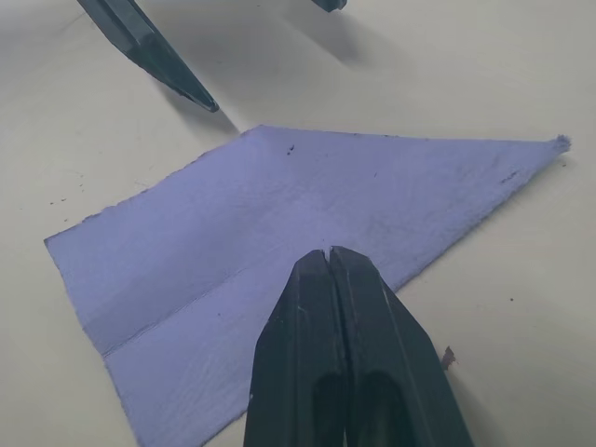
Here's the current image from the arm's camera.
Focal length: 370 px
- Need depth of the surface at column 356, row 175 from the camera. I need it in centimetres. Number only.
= 11.4
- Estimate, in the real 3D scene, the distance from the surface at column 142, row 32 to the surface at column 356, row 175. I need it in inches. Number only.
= 3.5
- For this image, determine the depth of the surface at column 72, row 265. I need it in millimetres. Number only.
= 117
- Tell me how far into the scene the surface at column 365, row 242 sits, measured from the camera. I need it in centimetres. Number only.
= 10.1
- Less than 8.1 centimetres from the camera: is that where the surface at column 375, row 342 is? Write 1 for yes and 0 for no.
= 1
